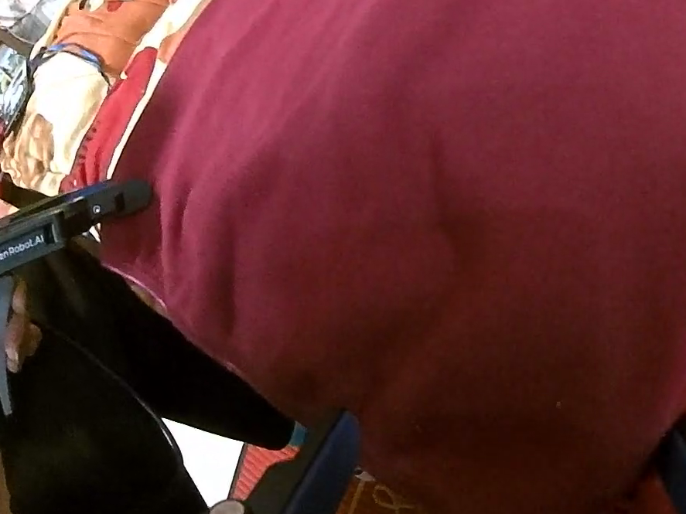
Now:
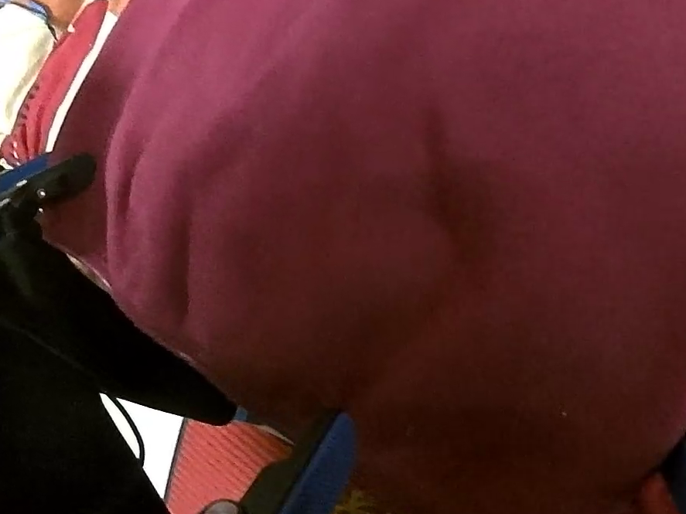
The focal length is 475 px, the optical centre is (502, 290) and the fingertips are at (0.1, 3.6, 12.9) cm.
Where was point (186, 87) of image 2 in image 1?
[229, 128]
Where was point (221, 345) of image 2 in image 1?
[261, 354]
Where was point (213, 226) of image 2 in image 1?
[254, 250]
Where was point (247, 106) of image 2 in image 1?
[281, 142]
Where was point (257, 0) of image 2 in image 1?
[288, 46]
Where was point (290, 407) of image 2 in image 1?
[317, 412]
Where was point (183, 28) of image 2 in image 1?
[225, 74]
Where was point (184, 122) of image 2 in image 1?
[228, 159]
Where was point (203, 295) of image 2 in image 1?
[247, 310]
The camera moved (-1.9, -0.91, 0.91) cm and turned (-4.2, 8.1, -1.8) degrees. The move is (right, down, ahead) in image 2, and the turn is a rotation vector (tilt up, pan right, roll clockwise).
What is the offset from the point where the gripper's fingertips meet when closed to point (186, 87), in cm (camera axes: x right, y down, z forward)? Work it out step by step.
In image 1: (229, 128)
Lens distortion: too large to triangulate
Depth ≈ 15.8 cm
Right of the camera ≈ -13.7 cm
Down from the camera ≈ -8.8 cm
Offset = (right, down, depth) − fingertips = (-13.7, -8.8, 15.8) − (0.1, 3.6, 12.9) = (-13.8, -12.4, 2.9) cm
Is that point where the fingertips would close? no
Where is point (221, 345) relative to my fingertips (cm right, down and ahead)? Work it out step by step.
In image 1: (261, 354)
Lens distortion: too large to triangulate
Depth ≈ 14.0 cm
Right of the camera ≈ -9.5 cm
Down from the camera ≈ 1.8 cm
Offset = (right, down, depth) − fingertips = (-9.5, 1.8, 14.0) − (0.1, 3.6, 12.9) = (-9.6, -1.8, 1.1) cm
Is that point where the fingertips would close? no
